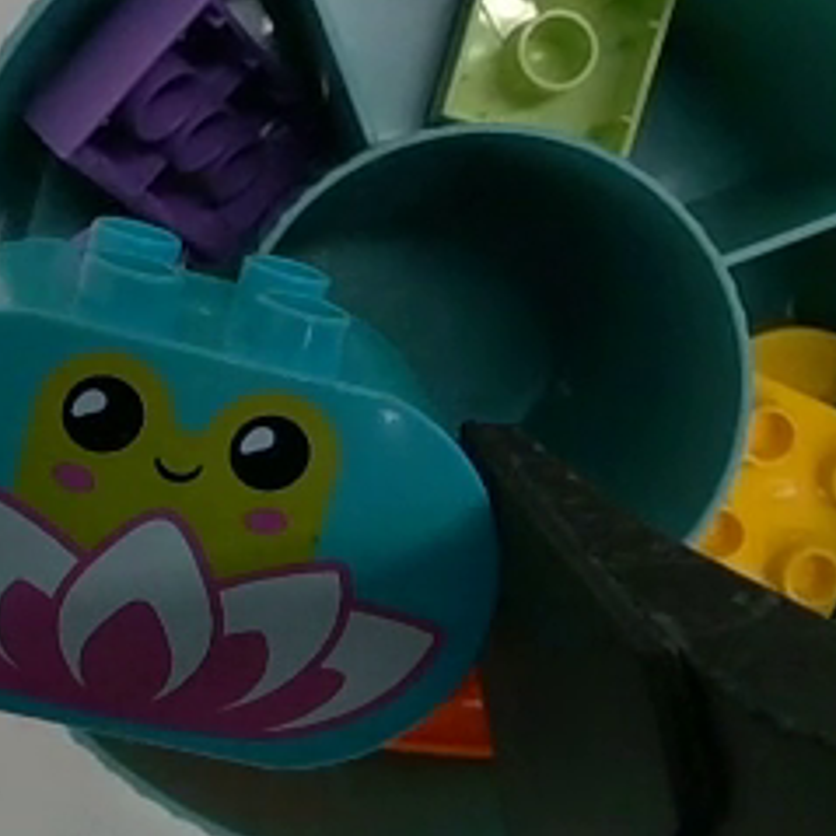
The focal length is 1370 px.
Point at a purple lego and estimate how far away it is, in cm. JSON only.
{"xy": [176, 110], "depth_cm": 20.9}
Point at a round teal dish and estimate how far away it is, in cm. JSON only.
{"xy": [764, 71], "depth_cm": 21.7}
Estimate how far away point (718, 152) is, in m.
0.240
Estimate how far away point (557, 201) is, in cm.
19.0
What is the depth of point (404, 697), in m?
0.129
